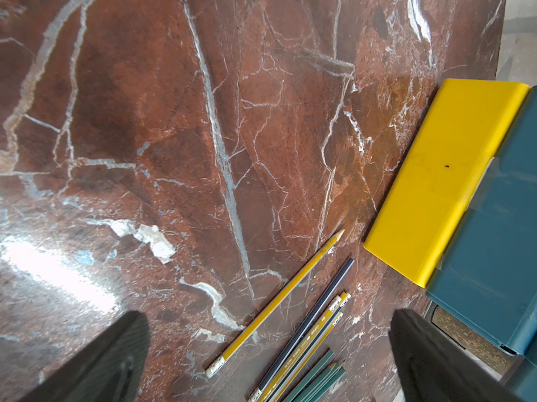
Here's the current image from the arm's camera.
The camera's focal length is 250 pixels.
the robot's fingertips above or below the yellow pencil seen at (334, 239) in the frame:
Below.
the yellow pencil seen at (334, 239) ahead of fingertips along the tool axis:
6 in.
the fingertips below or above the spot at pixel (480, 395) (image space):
Above.
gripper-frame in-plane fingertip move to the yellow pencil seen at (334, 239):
3 in to the right / 3 in down.
